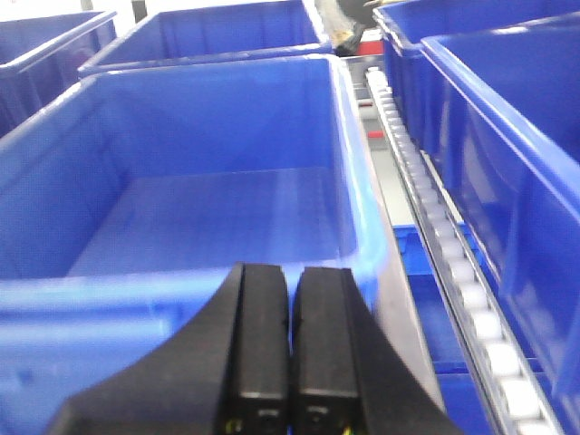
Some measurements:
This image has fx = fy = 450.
Q1. Which would the camera see as farther away: the surface at 237,368 or the empty blue bin at 208,208?
A1. The empty blue bin at 208,208.

Q2. What's nearer the camera in this picture, the surface at 458,214 or the surface at 166,325?
A2. The surface at 166,325.

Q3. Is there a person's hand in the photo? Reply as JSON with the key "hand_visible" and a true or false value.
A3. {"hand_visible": false}

Q4. Estimate the camera's range to the surface at 491,324. [inches]
A4. 15.5 inches.

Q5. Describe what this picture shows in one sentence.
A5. A dark two-fingered gripper points toward an empty blue plastic bin, with more blue bins around it and a perforated metal strip to the right.

Q6. Can you tell how far the surface at 65,270 is from the camera, in inches?
A6. 19.0 inches.

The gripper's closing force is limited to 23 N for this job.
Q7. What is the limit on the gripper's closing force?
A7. 23 N

